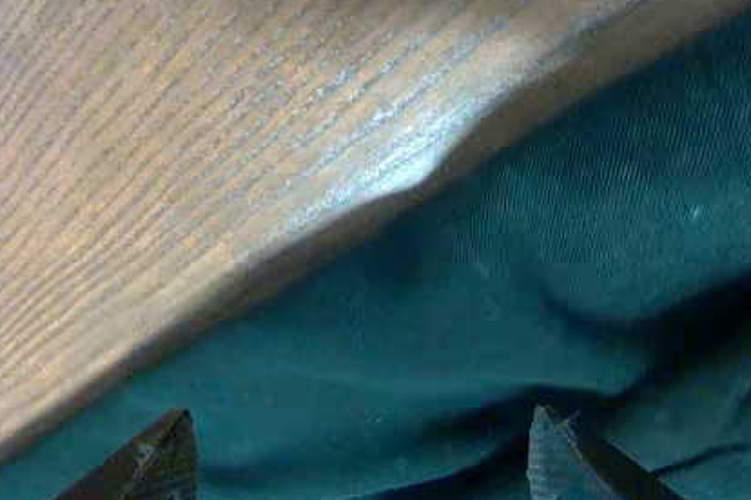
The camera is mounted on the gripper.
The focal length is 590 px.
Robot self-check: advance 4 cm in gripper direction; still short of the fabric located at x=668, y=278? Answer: Yes.
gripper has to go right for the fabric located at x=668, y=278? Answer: Yes.
